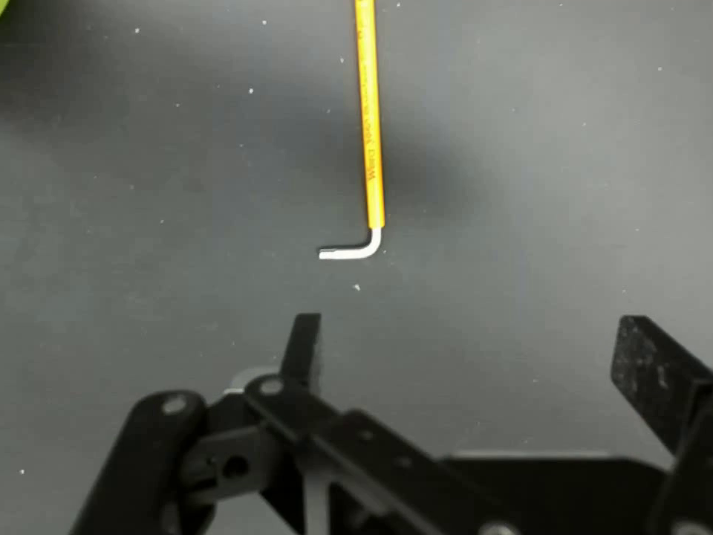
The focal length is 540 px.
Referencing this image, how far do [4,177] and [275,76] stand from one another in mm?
147

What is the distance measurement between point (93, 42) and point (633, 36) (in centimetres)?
25.0

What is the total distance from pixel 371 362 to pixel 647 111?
0.196 m

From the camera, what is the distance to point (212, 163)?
27.6 centimetres

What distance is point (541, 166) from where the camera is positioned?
27.4 cm

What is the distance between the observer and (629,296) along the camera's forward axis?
302mm

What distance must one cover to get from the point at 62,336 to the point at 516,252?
260 mm

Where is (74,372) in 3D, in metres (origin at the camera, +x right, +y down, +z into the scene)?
(-0.165, 0.062, 0.324)

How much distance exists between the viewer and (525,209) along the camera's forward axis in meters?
0.283

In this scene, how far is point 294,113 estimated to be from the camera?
0.266m

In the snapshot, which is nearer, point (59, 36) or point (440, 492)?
point (440, 492)

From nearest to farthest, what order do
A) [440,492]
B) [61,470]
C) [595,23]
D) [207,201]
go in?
[440,492] → [595,23] → [207,201] → [61,470]

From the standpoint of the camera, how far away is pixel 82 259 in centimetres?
29.7

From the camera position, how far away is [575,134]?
26.8 cm

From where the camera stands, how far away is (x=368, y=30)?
0.249 metres

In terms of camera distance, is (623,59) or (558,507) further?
(623,59)

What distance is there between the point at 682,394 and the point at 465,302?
7.11 inches

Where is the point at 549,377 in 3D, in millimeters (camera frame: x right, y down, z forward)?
(115, 66, 323)

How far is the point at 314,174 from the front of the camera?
277 millimetres

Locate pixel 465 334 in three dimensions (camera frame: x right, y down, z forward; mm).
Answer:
(63, 38, 312)

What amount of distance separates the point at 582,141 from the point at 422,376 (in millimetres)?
157

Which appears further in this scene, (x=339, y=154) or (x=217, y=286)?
(x=217, y=286)

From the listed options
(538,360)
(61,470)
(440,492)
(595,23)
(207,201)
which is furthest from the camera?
(61,470)
